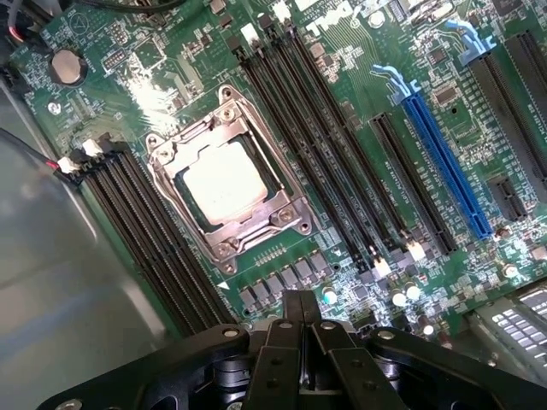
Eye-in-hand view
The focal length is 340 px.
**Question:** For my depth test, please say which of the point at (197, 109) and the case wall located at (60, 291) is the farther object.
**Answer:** I'd go with the point at (197, 109).

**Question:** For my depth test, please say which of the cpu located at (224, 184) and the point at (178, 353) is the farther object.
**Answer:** I'd go with the cpu located at (224, 184).

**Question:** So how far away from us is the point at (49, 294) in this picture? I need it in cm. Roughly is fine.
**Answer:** I'd estimate 17 cm.

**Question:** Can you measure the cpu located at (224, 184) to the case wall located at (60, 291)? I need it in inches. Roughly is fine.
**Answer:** ~4 in

